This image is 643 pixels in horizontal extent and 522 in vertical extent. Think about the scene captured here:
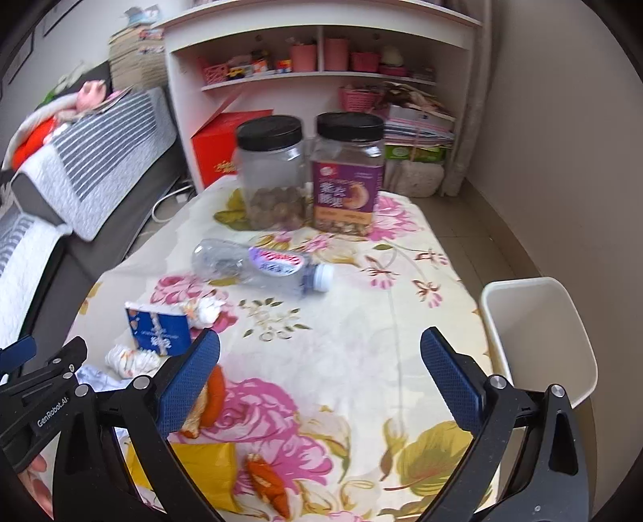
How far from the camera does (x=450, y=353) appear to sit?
8.1 centimetres

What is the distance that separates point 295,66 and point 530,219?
1012 mm

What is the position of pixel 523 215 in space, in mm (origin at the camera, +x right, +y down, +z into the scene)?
(647, -153, 593)

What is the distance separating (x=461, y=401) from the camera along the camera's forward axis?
65 millimetres

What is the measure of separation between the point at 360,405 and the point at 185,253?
1.113 ft

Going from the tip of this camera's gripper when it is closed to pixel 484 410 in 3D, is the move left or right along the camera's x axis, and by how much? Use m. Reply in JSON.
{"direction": "right", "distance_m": 0.049}

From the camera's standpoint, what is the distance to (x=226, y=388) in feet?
0.70

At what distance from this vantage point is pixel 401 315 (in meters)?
0.28

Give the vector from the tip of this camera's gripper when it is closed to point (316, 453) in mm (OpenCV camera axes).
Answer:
(-6, 139, 47)

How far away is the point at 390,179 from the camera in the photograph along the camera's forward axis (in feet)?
2.89

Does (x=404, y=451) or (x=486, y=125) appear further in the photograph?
(x=486, y=125)

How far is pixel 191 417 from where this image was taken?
182mm

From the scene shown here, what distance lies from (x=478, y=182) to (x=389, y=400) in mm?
940

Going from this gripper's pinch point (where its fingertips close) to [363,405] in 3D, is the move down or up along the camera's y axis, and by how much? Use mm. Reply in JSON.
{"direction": "down", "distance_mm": 102}

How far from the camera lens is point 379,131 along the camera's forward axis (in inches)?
10.73

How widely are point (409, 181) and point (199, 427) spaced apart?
0.90 meters

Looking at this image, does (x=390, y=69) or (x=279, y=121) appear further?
(x=390, y=69)

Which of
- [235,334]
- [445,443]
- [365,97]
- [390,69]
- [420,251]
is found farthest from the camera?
[365,97]

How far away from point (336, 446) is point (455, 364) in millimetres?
174

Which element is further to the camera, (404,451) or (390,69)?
(390,69)

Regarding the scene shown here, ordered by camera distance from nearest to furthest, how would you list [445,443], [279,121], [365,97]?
[445,443]
[279,121]
[365,97]

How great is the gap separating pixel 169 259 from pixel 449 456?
476mm

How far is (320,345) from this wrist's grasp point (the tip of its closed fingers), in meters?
0.14

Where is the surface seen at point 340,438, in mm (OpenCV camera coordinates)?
(17, 164, 187)

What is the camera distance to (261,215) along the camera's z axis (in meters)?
0.36

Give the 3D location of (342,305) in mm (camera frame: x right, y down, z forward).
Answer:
(24, 51, 289)

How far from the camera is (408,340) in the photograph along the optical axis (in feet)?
0.83
